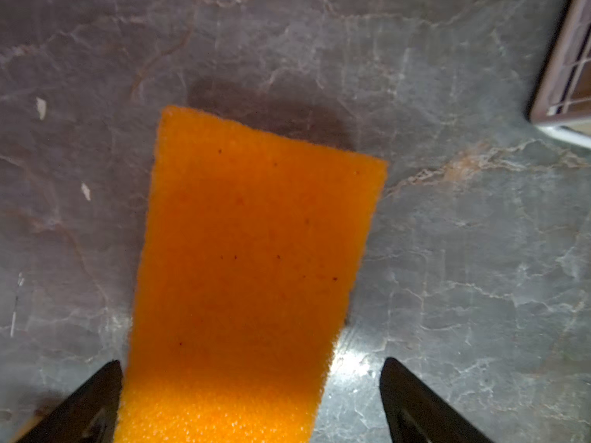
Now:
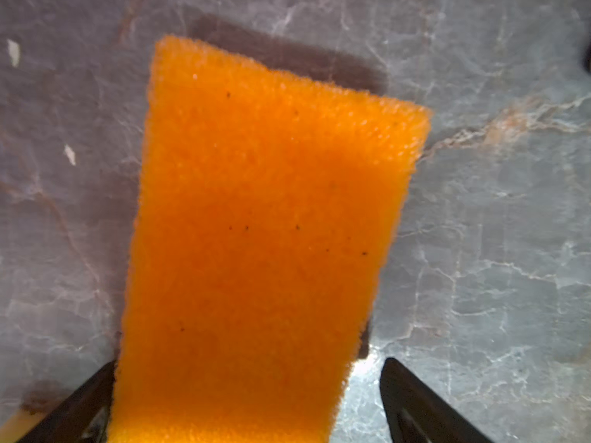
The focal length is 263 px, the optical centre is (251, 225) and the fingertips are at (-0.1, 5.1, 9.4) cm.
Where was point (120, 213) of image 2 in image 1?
[128, 241]
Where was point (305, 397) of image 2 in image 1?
[286, 404]
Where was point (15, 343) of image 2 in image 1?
[32, 355]
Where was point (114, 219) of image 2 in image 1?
[122, 246]
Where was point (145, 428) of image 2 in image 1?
[147, 430]
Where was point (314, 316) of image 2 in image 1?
[294, 332]
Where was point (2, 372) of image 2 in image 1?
[19, 381]
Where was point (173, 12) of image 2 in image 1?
[176, 75]
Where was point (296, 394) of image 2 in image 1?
[279, 401]
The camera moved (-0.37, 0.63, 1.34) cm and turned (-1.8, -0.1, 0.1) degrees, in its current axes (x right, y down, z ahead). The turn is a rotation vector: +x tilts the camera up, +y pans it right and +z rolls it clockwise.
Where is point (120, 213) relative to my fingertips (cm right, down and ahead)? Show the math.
Same point in image 1: (128, 241)
Lens distortion: small, but non-square pixels can throw off triangulation
Depth ≈ 8.6 cm
Right of the camera = (x − centre x) × depth ÷ focal length = (120 − 251) × 8.6 ÷ 263 = -4.3 cm
Down from the camera = (y − centre y) × depth ÷ focal length = (213 − 225) × 8.6 ÷ 263 = -0.4 cm
From the fingertips = (right, down, depth) − fingertips = (-4.3, -0.4, 8.6) − (-0.1, 5.1, 9.4) = (-4.2, -5.5, -0.8) cm
Would closing now pinch that exact spot? no
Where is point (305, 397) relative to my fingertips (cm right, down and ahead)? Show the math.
Same point in image 1: (286, 404)
Lens distortion: small
Corrected for the turn = (286, 404) rotated by (1.8, 0.1, -0.1) degrees = (286, 392)
Parallax in x = 286 − 305 = -19 px
Pixels from centre = 286 − 251 = 35 px
Depth = (focal length × move right − pixels from centre × move ahead) ÷ parallax = (263 × (-0.37) − 35 × 1.34) ÷ (-19) = (-97.31 − 46.9) ÷ (-19) = -144.21 ÷ (-19) = 7.6 cm
Right of the camera ≈ 1.6 cm
Down from the camera ≈ 4.7 cm
From the fingertips = (right, down, depth) − fingertips = (1.6, 4.7, 7.6) − (-0.1, 5.1, 9.4) = (1.7, -0.4, -1.8) cm
Would closing now pinch that exact spot? maybe
